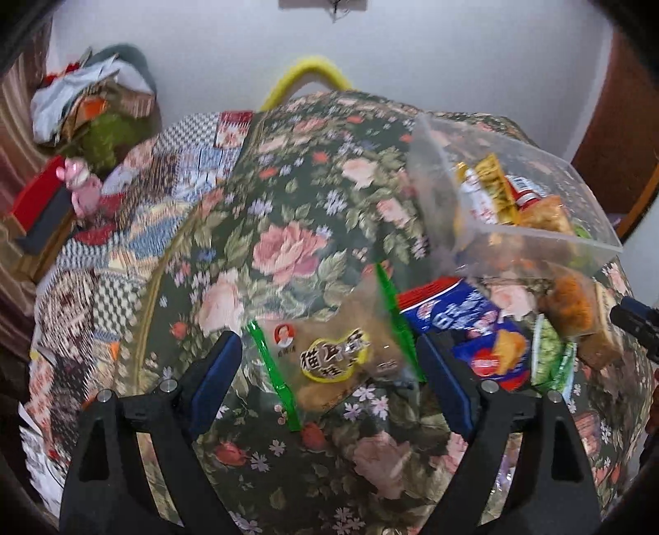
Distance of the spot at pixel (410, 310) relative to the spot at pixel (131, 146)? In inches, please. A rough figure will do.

57 inches.

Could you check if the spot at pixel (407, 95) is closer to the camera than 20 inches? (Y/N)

N.

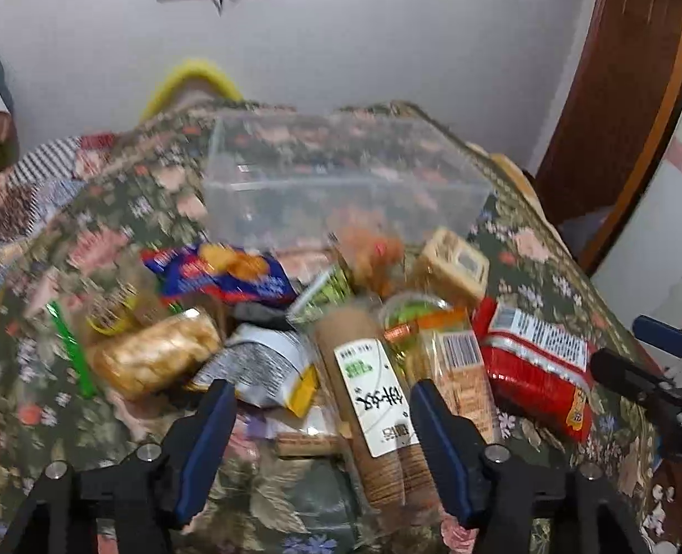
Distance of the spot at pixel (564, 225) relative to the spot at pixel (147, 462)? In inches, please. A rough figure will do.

79 inches.

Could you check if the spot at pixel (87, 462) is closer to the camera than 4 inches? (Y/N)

N.

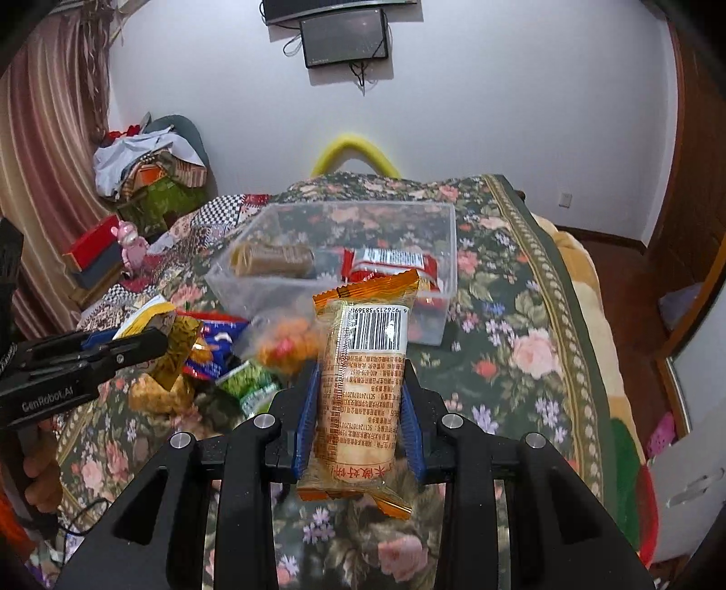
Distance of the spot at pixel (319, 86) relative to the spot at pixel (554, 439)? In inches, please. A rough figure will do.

61 inches.

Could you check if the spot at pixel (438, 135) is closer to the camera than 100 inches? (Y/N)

Y.

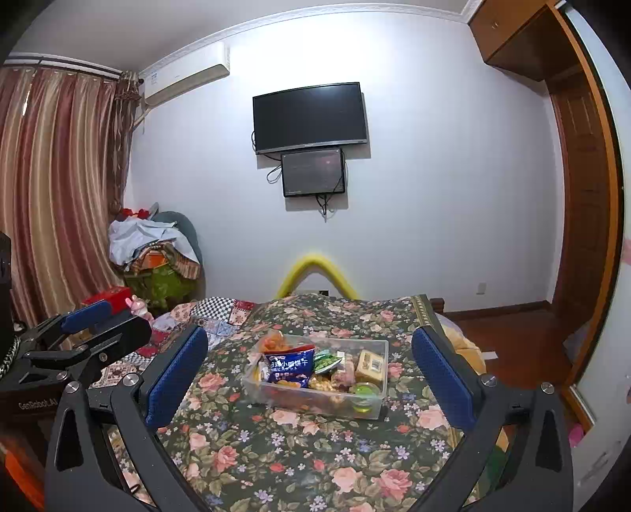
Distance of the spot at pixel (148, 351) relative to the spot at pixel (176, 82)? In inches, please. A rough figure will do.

76 inches.

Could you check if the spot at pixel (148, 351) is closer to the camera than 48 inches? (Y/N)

Y.

